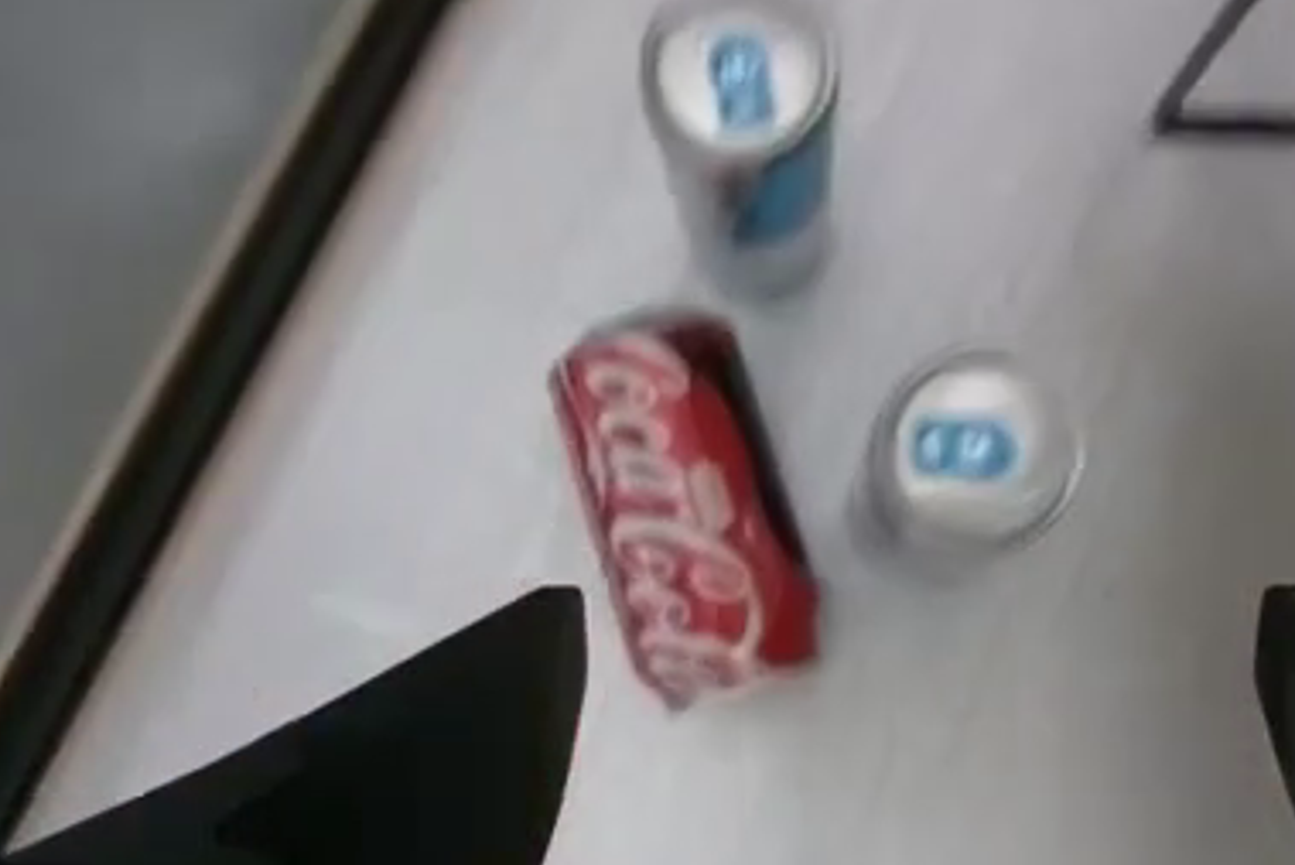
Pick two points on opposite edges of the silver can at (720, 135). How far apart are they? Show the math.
Actual span ≈ 4.6 cm
Edges: (657, 135), (832, 135)
Span in the image = 832 − 657 = 175 px
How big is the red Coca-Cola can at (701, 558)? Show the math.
Actual span ≈ 12.0 cm
Edges: (624, 318), (744, 688)
Span in the image = √((744 − 624)² + (688 − 318)²) = 389 px
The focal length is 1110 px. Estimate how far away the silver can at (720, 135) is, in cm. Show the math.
Distance = focal length × actual span ÷ span in the image = 1110 × 4.6 ÷ 175 = 29.2 cm
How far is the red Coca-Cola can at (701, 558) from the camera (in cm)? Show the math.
Distance = focal length × actual span ÷ span in the image = 1110 × 12.0 ÷ 389 = 34.2 cm
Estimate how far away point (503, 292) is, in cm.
41.4
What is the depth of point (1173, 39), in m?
0.430
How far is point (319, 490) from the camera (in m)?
0.403
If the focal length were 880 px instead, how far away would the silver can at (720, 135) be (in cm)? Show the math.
Distance = focal length × actual span ÷ span in the image = 880 × 4.6 ÷ 175 = 23.1 cm
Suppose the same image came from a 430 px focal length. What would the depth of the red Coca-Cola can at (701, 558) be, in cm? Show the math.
Distance = focal length × actual span ÷ span in the image = 430 × 12.0 ÷ 389 = 13.3 cm
